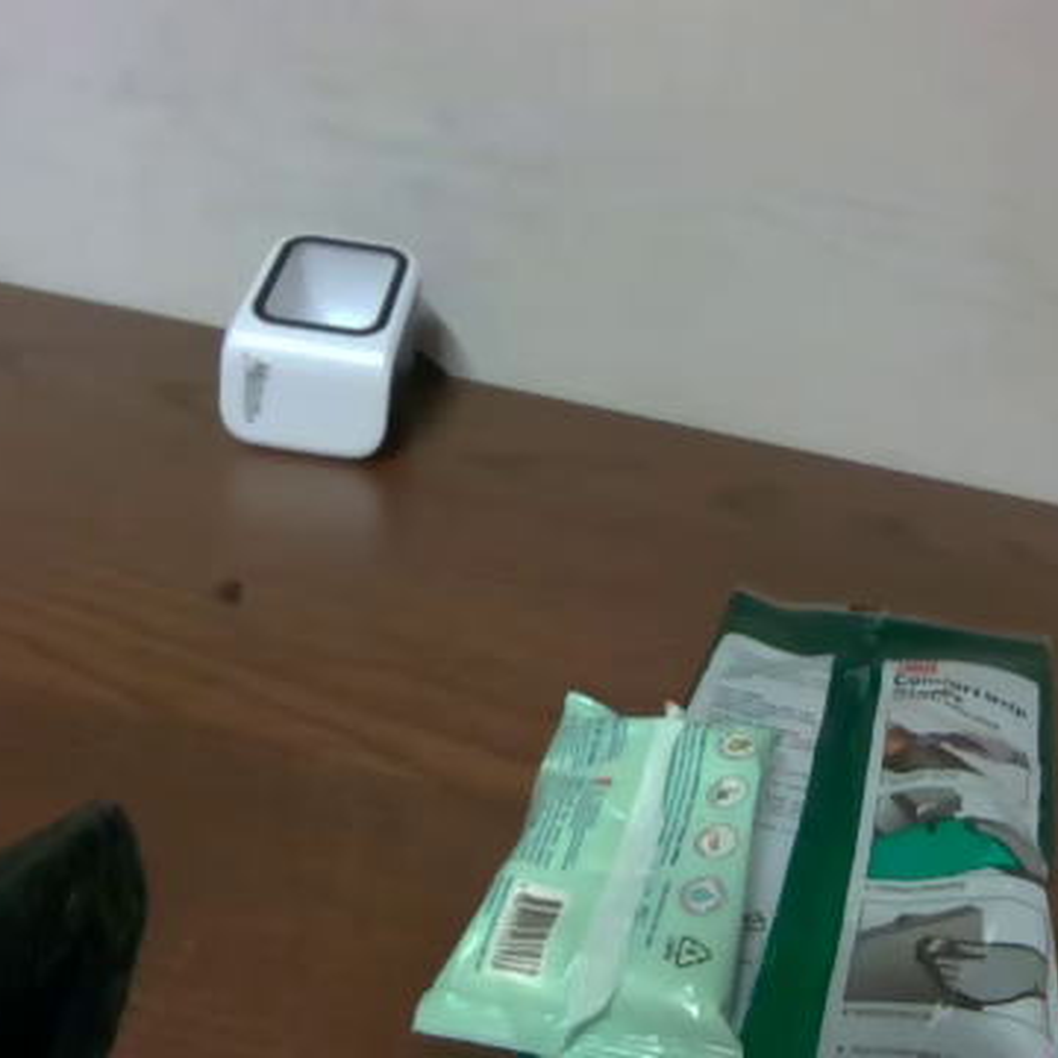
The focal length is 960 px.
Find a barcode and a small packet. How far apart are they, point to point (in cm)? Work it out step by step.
Barcode: at (536, 906), depth ≈ 26.5 cm
Small packet: at (589, 974), depth ≈ 24.5 cm
Difference in the image plane ≈ 1.8 cm
Depth difference = 26.5 - 24.5 = 2.0 cm
Distance = sqrt(difference in the image plane^2 + depth difference^2) = sqrt(1.8^2 + 2.0^2) = 2.7 cm
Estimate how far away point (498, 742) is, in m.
0.35
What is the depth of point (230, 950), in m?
0.27
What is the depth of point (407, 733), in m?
0.35
